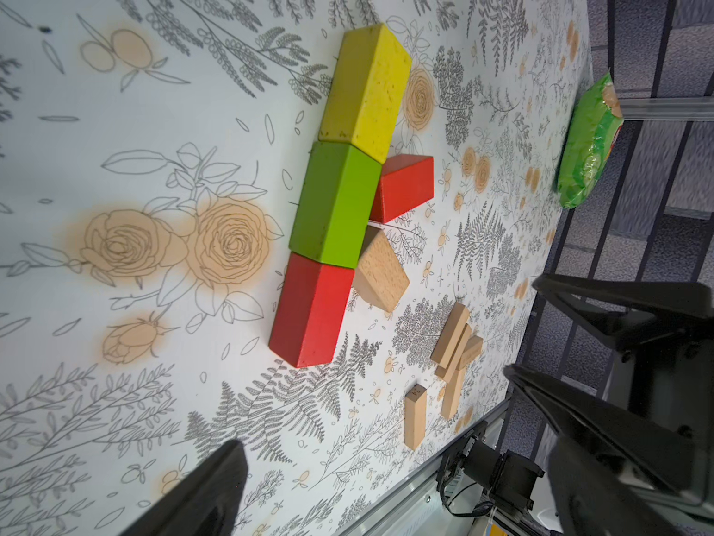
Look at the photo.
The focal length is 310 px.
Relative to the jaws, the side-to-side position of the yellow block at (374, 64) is 0.9 cm to the left.
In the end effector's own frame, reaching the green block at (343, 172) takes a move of 2.6 cm to the left, 5.9 cm up and 10.8 cm forward.
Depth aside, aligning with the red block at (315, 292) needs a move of 4.2 cm to the left and 0.3 cm up.
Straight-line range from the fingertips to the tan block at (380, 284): 12.8 cm.
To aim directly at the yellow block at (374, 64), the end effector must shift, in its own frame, up.
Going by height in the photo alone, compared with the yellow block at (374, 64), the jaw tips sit lower.
